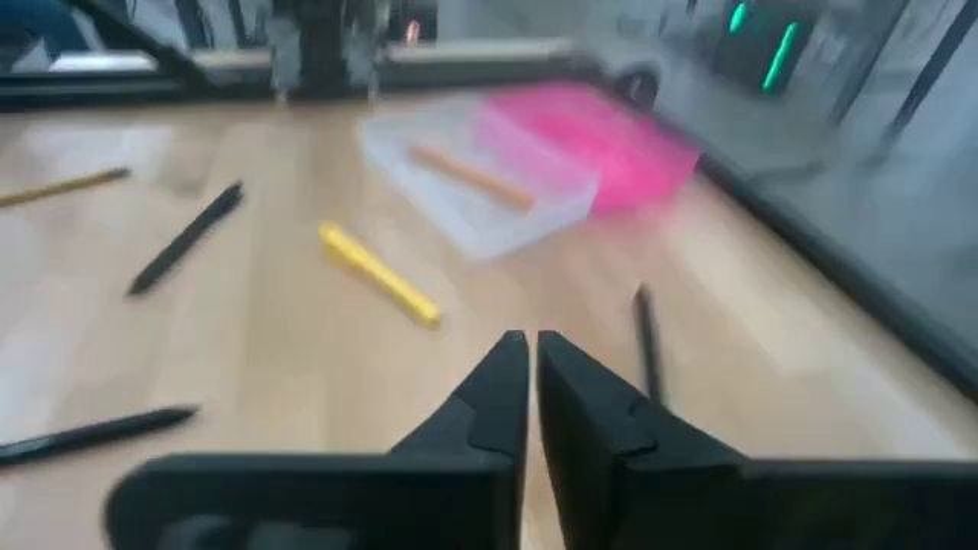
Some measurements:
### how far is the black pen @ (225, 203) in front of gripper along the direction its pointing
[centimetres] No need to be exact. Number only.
31

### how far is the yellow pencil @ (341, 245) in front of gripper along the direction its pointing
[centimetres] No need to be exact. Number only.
26

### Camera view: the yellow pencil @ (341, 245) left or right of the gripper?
left

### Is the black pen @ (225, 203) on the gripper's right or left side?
left

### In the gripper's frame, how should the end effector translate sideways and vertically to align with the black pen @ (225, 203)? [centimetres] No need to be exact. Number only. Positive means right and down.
(-23, 4)

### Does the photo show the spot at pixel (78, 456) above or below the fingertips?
below

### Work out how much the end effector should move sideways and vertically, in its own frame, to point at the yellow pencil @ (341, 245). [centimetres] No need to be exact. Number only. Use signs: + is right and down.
(-12, 6)

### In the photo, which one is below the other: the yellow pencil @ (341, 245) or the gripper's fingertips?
the gripper's fingertips

